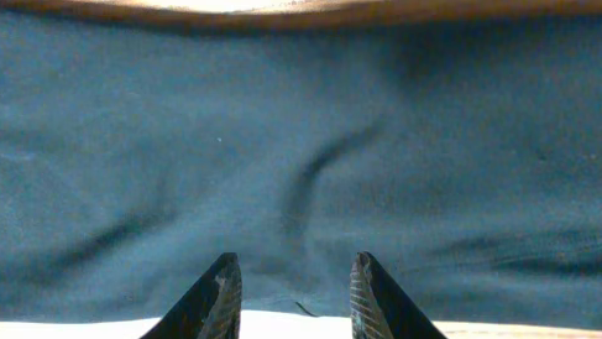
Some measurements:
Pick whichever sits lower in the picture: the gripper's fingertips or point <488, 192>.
the gripper's fingertips
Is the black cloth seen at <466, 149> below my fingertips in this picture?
no
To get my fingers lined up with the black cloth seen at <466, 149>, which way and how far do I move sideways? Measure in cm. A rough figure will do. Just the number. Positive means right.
6
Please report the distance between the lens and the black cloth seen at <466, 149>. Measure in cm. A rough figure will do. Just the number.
15
